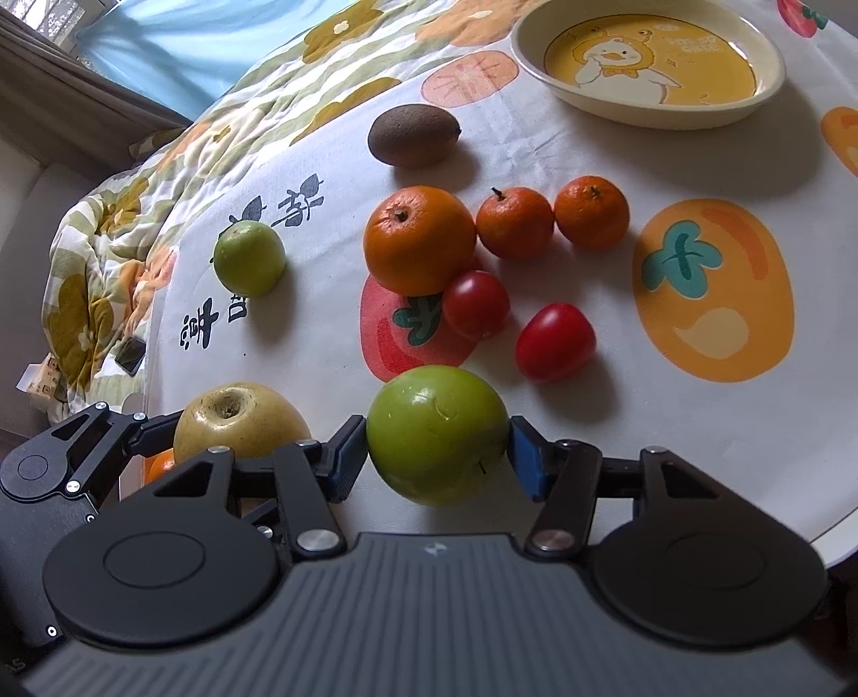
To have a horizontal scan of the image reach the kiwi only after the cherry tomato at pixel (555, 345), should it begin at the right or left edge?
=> right
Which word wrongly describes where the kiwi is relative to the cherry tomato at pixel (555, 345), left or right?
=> right
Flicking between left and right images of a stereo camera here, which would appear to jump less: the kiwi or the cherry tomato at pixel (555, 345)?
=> the kiwi
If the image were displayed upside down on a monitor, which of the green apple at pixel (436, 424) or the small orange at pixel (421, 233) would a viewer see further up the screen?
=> the green apple
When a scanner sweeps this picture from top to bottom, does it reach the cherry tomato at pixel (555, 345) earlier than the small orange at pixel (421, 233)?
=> no
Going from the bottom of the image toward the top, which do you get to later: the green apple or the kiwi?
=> the kiwi
